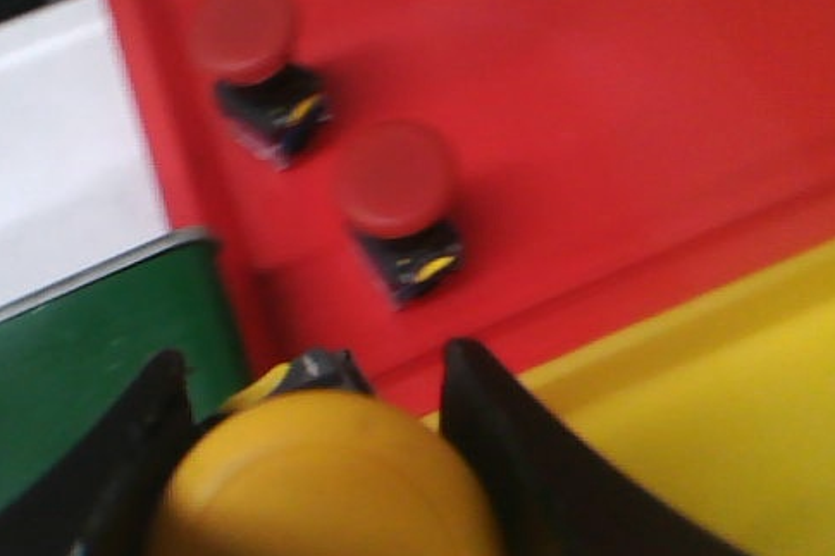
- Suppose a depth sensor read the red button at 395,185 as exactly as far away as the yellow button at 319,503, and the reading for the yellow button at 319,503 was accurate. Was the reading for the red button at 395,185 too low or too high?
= too low
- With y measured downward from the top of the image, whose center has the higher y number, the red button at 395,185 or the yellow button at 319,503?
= the yellow button
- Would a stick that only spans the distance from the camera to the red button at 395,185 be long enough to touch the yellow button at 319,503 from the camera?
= yes
